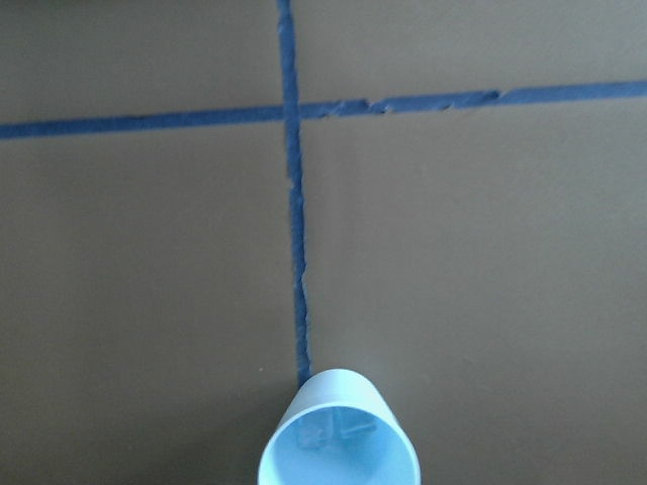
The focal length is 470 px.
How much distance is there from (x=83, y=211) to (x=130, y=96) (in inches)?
3.12

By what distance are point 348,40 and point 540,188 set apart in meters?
0.151

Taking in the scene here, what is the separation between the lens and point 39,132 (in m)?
0.297

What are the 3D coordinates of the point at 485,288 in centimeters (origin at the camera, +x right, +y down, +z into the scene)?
(10.2, 3.0, 29.7)

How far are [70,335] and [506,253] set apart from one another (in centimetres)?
28.6

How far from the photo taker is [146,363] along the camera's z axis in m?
0.303

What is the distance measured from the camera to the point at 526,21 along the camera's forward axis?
28.7 centimetres

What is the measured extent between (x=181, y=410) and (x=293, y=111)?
20.6 centimetres

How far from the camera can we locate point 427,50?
289 millimetres

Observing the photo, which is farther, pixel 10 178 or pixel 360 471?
pixel 10 178

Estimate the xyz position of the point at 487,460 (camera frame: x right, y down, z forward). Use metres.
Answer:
(0.106, 0.142, 0.302)

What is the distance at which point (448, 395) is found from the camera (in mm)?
301

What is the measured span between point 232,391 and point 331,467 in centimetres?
7.8

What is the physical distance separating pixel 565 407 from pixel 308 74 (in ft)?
0.879

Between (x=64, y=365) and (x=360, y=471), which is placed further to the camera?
(x=64, y=365)

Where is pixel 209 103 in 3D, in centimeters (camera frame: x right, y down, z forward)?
(-7.2, -8.6, 29.4)

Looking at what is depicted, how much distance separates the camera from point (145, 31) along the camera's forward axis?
0.292m

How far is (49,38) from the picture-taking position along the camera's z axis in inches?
11.54

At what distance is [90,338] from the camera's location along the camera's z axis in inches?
11.93

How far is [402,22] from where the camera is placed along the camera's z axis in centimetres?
28.8
